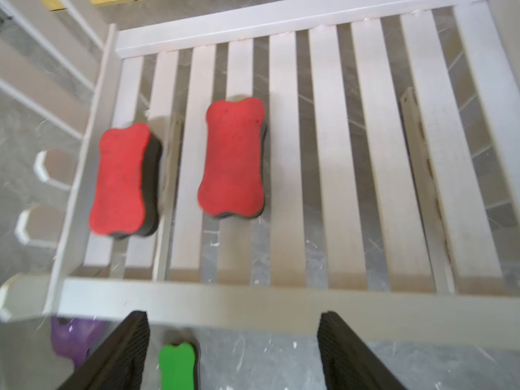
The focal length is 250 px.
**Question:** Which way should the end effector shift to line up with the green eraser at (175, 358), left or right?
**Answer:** Left.

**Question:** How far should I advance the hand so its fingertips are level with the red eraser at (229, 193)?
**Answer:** 0.061 m.

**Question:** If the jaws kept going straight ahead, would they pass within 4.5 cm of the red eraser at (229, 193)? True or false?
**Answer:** True.

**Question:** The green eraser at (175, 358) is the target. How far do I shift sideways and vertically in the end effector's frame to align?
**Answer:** Left 0.054 m, then down 0.166 m.

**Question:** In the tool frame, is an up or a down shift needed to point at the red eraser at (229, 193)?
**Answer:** Up.

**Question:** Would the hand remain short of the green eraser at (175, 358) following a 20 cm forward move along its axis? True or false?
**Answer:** False.

